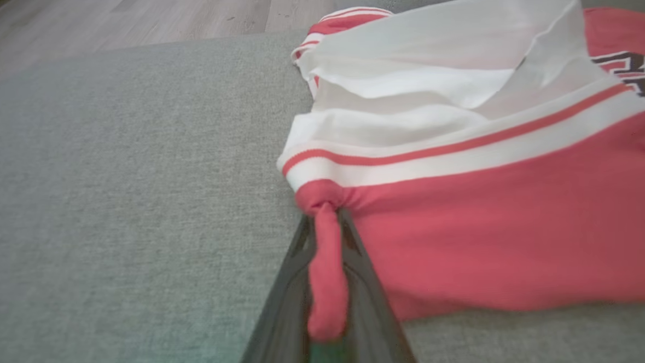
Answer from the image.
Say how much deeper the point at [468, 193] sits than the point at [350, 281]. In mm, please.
25 millimeters.
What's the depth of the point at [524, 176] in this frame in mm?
96 millimeters.
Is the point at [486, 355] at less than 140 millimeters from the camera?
Yep.
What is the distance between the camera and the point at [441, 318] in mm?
79 millimeters.
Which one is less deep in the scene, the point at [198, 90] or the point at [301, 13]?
The point at [198, 90].
